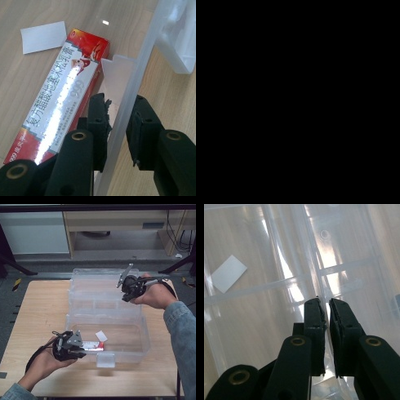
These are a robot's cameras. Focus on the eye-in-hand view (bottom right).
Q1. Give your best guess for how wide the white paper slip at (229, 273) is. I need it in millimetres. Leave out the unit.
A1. 31

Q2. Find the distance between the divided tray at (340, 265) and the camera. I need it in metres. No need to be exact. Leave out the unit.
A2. 0.31

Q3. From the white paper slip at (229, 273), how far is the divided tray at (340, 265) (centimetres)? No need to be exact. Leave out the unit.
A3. 18

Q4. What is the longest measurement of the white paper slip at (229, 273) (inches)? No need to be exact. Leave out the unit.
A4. 2

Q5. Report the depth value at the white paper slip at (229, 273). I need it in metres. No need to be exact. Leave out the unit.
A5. 0.26

